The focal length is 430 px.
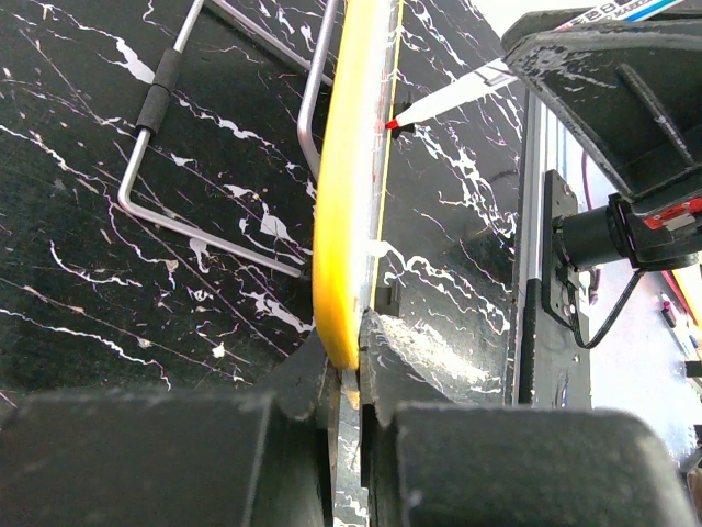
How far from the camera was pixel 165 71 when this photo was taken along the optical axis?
0.755 feet

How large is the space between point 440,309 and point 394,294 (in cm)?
5.8

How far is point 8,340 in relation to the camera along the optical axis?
16.4cm

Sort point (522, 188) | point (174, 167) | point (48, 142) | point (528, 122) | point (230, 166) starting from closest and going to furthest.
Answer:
point (48, 142) < point (174, 167) < point (230, 166) < point (522, 188) < point (528, 122)

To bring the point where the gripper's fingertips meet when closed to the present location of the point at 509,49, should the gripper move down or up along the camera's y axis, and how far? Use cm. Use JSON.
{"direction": "up", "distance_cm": 10.0}

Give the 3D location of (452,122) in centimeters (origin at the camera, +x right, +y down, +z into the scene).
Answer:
(9.8, -14.3, 42.0)

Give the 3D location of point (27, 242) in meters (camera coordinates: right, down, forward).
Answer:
(-0.134, -0.011, 0.175)

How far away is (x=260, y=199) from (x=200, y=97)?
0.066 metres

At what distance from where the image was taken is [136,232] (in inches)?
8.04

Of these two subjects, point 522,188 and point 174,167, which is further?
point 522,188

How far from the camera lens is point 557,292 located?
0.461 m

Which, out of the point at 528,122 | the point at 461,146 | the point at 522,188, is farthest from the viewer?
the point at 528,122

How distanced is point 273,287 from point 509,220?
0.301 m

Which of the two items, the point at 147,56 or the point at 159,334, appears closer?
the point at 159,334

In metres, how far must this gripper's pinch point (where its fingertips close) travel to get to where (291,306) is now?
0.107

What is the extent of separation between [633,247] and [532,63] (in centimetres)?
37.4

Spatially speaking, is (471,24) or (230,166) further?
(471,24)

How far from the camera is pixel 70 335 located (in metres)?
0.178

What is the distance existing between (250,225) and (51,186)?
0.096 metres

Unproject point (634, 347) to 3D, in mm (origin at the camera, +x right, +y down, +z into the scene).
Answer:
(402, 114, 604)

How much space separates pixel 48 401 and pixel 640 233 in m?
0.499

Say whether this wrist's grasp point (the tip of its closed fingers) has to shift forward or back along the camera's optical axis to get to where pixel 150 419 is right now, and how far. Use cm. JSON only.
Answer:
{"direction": "back", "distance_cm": 11.7}

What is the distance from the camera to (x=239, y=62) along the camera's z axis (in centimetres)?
26.7

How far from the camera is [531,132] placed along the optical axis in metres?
0.559

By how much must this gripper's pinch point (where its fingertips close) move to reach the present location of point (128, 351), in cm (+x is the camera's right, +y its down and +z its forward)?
(-9.8, 1.8, 4.1)

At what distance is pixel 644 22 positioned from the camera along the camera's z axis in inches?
5.38

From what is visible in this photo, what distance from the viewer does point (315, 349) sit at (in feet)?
0.370
